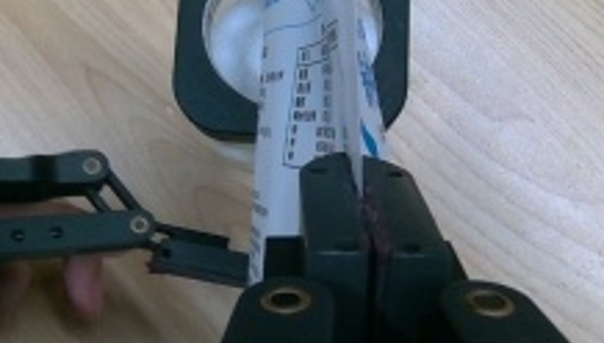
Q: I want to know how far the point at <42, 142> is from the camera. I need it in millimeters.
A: ~271 mm.
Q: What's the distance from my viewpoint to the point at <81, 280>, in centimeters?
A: ~19.3 cm.
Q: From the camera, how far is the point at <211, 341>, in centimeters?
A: ~25.5 cm.
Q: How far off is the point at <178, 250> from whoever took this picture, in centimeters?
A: ~18.8 cm.
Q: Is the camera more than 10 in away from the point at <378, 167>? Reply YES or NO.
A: NO.
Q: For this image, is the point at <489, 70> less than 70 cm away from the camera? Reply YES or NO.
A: YES.
